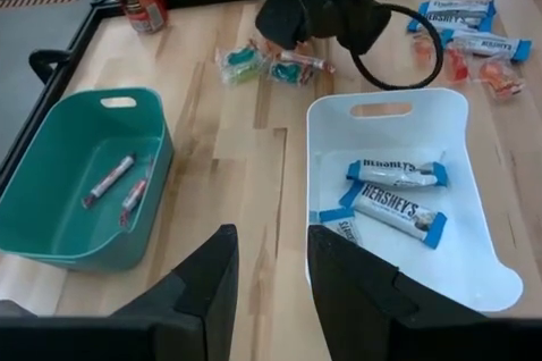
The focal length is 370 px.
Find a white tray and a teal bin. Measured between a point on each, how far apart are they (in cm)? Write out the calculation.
White tray: pixel (420, 136), depth ~ 37.0 cm
Teal bin: pixel (44, 228), depth ~ 41.0 cm
Gap across the image ~ 41.3 cm
Depth gap = 41.0 - 37.0 = 4.0 cm
Total distance = sqrt(gap across the image**2 + depth gap**2) = sqrt(41.3**2 + 4.0**2) = 41.5 cm
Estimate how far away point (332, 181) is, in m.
0.383
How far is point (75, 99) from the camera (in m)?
0.439
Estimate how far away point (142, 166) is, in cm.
45.5
